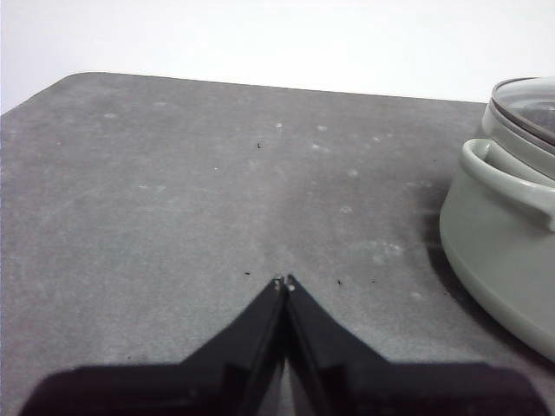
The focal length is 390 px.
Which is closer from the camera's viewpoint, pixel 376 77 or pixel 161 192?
pixel 161 192

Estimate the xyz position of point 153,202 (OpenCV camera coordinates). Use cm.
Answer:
(-12.5, -0.6, 38.0)

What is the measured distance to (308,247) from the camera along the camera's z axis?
344mm

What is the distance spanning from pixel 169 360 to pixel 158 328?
27 millimetres

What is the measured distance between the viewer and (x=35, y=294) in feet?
0.89

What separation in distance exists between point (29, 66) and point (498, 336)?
0.80 metres

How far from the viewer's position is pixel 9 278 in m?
0.28

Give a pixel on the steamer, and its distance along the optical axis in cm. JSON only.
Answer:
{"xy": [507, 225], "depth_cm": 23.8}

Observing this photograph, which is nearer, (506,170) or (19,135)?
(506,170)

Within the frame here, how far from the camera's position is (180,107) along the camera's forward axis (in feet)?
1.99

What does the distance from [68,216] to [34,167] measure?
108 millimetres

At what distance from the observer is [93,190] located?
1.274 ft

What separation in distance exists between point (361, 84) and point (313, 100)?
0.12 meters

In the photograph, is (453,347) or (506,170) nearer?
(506,170)

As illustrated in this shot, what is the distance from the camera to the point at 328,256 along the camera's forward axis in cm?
33.4

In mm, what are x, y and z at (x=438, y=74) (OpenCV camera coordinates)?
(294, -257, 754)

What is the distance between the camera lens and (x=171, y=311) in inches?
10.65

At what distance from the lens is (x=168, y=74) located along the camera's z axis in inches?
28.48
